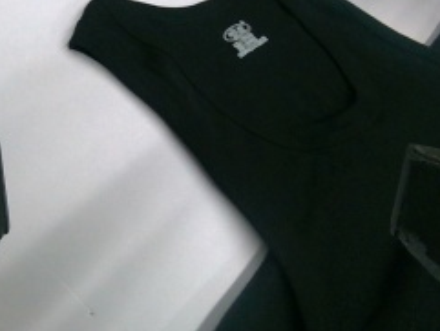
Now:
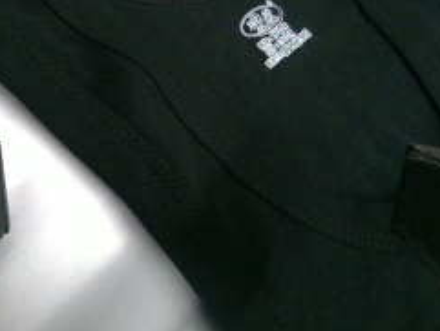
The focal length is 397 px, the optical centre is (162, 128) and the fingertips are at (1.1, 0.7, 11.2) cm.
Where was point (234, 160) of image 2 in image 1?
[219, 102]
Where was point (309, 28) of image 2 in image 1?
[266, 35]
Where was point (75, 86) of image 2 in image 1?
[137, 63]
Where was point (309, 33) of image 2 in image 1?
[266, 38]
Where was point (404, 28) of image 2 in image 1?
[329, 35]
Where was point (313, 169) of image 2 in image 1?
[264, 110]
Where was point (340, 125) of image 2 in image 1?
[282, 88]
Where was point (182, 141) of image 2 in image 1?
[190, 91]
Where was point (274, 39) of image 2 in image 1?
[243, 42]
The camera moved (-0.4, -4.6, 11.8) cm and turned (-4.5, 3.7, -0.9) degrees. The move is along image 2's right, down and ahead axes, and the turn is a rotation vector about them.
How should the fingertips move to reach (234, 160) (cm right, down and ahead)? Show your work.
In image 1: (219, 102)
Lens distortion: small
Without the rotation = (219, 102) rotated by (4.5, -3.7, 0.9) degrees = (194, 71)
Shift in y = 71 − 160 = -89 px
Pixels from centre = 71 − 128 = -57 px
Depth = (focal length × move down − pixels from centre × move ahead) ÷ shift = (397 × (-4.6) − (-57) × 11.8) ÷ (-89) = (-1826.2 − (-672.6)) ÷ (-89) = -1153.6 ÷ (-89) = 13.0 cm
Right of the camera = (x − centre x) × depth ÷ focal length = (234 − 162) × 13.0 ÷ 397 = 2.4 cm
Down from the camera = (y − centre y) × depth ÷ focal length = (160 − 128) × 13.0 ÷ 397 = 1.0 cm
From the fingertips = (right, down, depth) − fingertips = (2.4, 1.0, 13.0) − (1.1, 0.7, 11.2) = (1.3, 0.3, 1.8) cm
Would closing now pinch that exact spot? no
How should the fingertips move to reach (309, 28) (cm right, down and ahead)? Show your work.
In image 1: (266, 35)
Lens distortion: small
Without the rotation = (266, 35) rotated by (4.5, -3.7, 0.9) degrees = (243, 5)
Shift in x = 243 − 309 = -66 px
Pixels from centre = 243 − 162 = 81 px
Depth = (focal length × move right − pixels from centre × move ahead) ÷ shift = (397 × (-0.4) − 81 × 11.8) ÷ (-66) = (-158.8 − 955.8) ÷ (-66) = -1114.6 ÷ (-66) = 16.9 cm
Right of the camera = (x − centre x) × depth ÷ focal length = (309 − 162) × 16.9 ÷ 397 = 6.3 cm
Down from the camera = (y − centre y) × depth ÷ focal length = (28 − 128) × 16.9 ÷ 397 = -4.3 cm
From the fingertips = (right, down, depth) − fingertips = (6.3, -4.3, 16.9) − (1.1, 0.7, 11.2) = (5.2, -5.0, 5.7) cm
Would closing now pinch that exact spot? no
